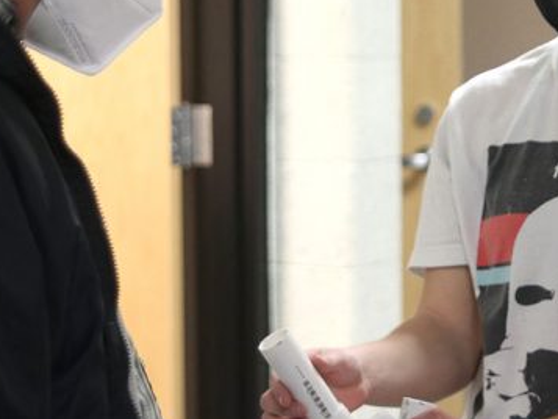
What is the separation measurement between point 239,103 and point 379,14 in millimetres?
328

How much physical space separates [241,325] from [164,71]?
0.53 m

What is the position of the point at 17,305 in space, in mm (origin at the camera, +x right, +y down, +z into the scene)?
(-184, 68, 1265)

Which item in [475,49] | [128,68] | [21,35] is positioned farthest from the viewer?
[475,49]

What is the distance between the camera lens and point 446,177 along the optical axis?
1.98m

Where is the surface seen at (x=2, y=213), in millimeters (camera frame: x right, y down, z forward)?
(-195, 2, 1262)

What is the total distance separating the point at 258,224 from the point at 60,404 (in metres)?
2.17

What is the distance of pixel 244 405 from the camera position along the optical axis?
11.6 feet

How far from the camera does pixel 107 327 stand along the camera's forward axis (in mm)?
1417

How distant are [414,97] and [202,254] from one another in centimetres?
55

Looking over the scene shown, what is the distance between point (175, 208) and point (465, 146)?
1615 mm

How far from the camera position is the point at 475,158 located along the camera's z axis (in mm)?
1954

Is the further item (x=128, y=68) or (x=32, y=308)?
(x=128, y=68)

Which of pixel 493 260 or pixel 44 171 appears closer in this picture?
pixel 44 171

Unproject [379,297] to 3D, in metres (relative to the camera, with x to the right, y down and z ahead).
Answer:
(0.20, 0.18, 3.52)

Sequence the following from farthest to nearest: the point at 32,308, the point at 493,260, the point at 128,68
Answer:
1. the point at 128,68
2. the point at 493,260
3. the point at 32,308

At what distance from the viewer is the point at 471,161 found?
196 cm

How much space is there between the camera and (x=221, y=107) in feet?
11.5

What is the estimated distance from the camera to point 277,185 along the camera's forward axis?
352 cm

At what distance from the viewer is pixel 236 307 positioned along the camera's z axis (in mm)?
3519

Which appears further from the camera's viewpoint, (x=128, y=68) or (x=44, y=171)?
(x=128, y=68)

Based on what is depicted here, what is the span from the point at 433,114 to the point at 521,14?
1.17m

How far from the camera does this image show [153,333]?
351 centimetres
